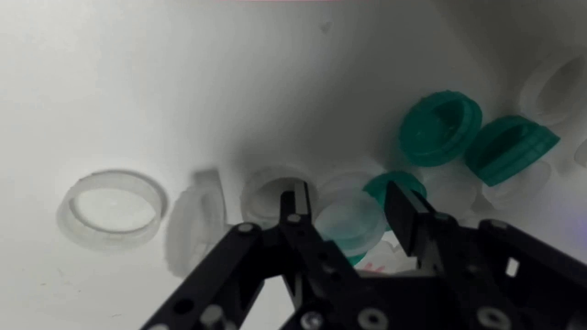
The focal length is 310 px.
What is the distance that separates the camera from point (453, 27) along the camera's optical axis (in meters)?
0.135

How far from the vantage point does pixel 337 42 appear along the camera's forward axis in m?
0.126

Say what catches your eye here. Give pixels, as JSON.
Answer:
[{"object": "clear ring-like disc", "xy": [109, 239]}]

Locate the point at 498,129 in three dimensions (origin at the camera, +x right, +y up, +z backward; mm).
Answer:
(112, 19, -168)

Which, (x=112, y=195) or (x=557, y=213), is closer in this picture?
(x=112, y=195)

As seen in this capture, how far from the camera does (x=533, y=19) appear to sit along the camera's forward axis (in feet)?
0.468

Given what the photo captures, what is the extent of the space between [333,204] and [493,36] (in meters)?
0.110

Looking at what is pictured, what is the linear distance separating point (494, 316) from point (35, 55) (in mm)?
152

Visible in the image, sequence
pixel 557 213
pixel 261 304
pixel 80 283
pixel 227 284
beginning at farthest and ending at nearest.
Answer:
1. pixel 557 213
2. pixel 261 304
3. pixel 80 283
4. pixel 227 284

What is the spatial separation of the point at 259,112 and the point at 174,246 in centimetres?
8.7

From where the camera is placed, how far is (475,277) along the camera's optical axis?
84mm

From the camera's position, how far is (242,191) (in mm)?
159

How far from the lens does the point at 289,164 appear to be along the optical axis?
0.157 metres

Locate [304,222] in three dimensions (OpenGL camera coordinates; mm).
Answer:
(6, -22, -120)

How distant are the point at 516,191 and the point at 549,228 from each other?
3.33 inches

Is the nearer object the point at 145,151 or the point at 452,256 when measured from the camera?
the point at 452,256

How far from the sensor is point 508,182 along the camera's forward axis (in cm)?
21.1

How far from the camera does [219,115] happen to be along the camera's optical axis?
13.2 cm
